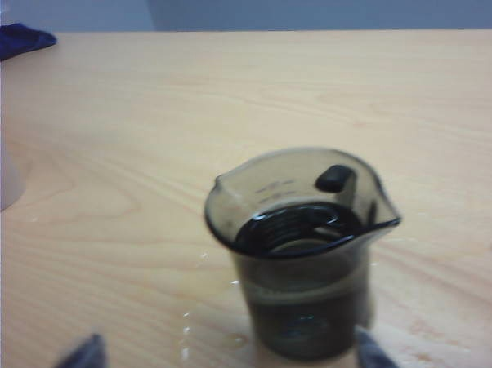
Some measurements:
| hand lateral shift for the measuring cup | right by 0.8 in |
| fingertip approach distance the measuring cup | 2.5 in |
